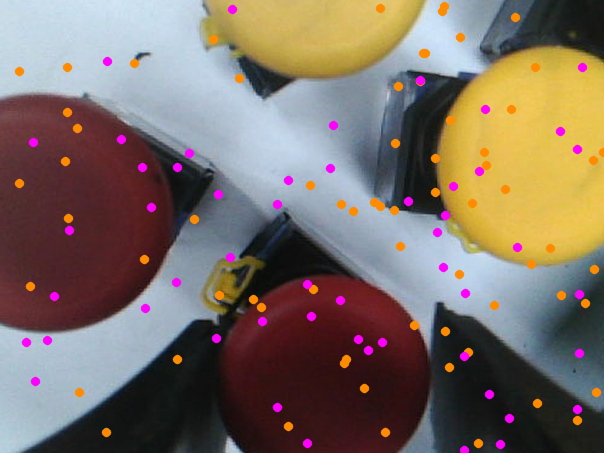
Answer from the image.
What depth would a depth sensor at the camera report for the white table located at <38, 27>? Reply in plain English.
From where the picture was taken, the white table located at <38, 27> is about 16.1 cm away.
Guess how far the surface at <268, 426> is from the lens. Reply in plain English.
The scene depth at the surface at <268, 426> is 10.6 cm.
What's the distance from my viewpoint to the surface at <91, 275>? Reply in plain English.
The distance from the camera to the surface at <91, 275> comes out to 9.7 cm.
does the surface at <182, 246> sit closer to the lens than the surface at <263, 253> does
No.
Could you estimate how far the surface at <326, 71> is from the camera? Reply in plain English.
The surface at <326, 71> is at a depth of 9.8 cm.
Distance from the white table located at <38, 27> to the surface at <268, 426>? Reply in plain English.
The distance from the surface at <268, 426> to the white table located at <38, 27> is 12.2 cm.
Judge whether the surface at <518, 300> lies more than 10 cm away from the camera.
Yes.
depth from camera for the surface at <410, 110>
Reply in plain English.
The depth of the surface at <410, 110> is 14.9 cm.
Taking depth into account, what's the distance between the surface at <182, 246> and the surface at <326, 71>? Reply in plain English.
Measured point to point, the surface at <182, 246> and the surface at <326, 71> are 9.2 cm apart.
